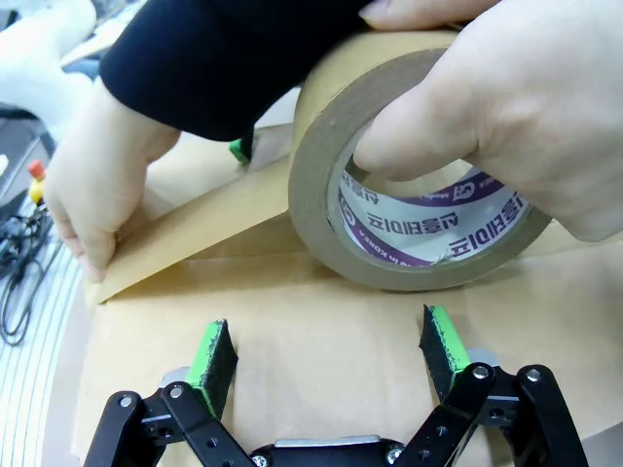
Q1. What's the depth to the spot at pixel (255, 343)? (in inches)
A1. About 10.2 in from the camera.

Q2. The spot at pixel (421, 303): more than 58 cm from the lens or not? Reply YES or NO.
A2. NO.

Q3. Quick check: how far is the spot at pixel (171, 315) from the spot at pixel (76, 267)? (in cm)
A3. Approximately 37.1 cm.

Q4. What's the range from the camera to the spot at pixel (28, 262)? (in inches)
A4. About 20.8 in from the camera.

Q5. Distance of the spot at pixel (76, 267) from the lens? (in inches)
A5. It's roughly 20.4 in from the lens.

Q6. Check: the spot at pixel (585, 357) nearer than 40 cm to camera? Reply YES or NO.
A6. YES.

